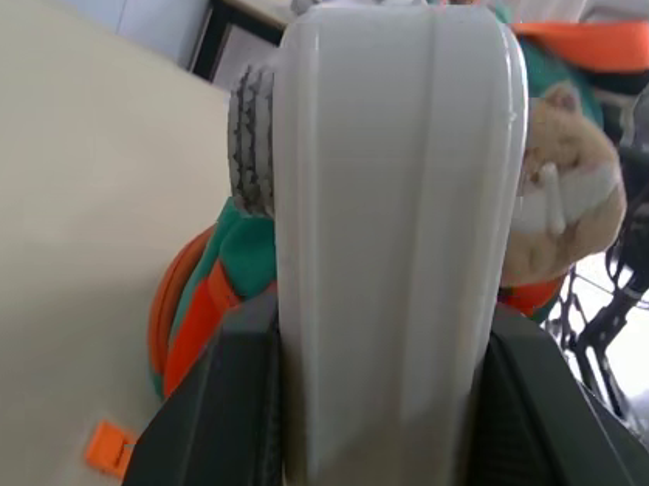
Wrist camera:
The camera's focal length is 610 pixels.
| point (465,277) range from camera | 68mm |
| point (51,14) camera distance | 814mm |
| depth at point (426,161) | 67mm |
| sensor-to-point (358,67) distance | 68mm |
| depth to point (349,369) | 71mm |
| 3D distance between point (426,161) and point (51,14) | 884mm |
